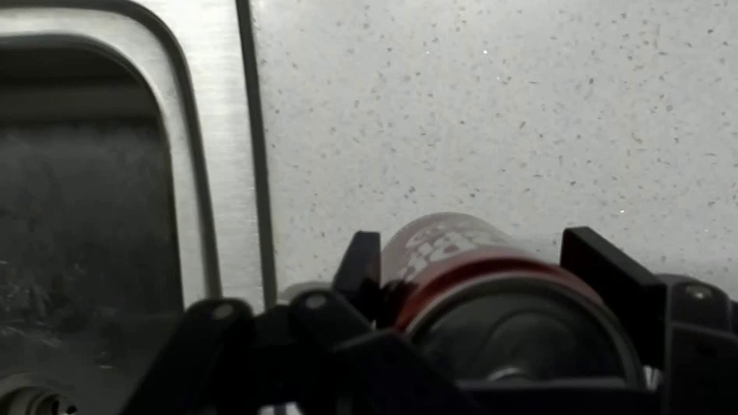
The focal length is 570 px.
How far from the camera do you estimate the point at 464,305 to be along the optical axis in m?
0.12

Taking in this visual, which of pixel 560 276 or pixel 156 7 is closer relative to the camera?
pixel 560 276

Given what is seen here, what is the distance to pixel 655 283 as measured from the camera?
0.12 meters

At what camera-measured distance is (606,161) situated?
29.7 cm

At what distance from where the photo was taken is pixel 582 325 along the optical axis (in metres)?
0.12

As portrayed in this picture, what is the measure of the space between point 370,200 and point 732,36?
0.20m

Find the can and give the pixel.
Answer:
(443,244)

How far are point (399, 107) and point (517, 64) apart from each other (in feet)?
0.21

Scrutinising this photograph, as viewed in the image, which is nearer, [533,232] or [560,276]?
[560,276]

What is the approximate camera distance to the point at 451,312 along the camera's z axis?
0.12m

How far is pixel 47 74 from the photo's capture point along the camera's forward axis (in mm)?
303

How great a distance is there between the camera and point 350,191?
29.7 centimetres

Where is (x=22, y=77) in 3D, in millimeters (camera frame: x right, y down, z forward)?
(-185, -70, 303)

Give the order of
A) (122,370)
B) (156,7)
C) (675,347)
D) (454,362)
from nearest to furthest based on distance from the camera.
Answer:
(675,347) < (454,362) < (156,7) < (122,370)

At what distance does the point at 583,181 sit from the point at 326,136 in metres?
0.14

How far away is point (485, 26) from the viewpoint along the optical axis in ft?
0.95

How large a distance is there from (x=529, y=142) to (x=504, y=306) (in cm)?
19.2

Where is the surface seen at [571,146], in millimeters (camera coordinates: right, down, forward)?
(105, -32, 296)
